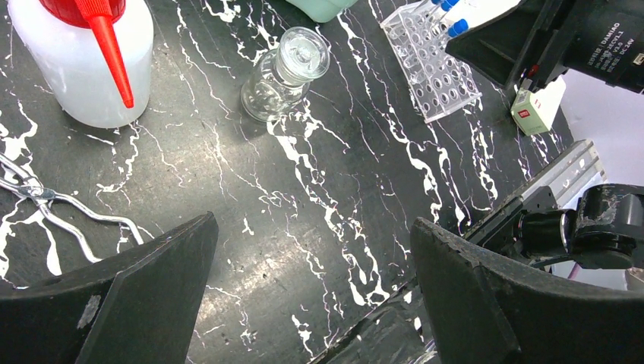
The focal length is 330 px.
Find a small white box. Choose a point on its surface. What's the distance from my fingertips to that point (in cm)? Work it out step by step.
Where the fingertips would meet: at (310, 224), depth ~ 14.9 cm
Small white box: at (535, 106), depth ~ 46.9 cm
Ahead = object depth - fingertip depth = 46.9 - 14.9 = 32.0 cm
Right of the fingertips ~ 31.9 cm
Down from the fingertips ~ -13.1 cm
Distance = sqrt(ahead**2 + right**2 + down**2) = sqrt(32.0**2 + 31.9**2 + (-13.1)**2) = 47.0 cm
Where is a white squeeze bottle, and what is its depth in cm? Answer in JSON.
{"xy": [95, 23], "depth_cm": 12.1}
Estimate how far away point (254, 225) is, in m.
0.282
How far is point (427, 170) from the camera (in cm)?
39.2
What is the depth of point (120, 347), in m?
0.078
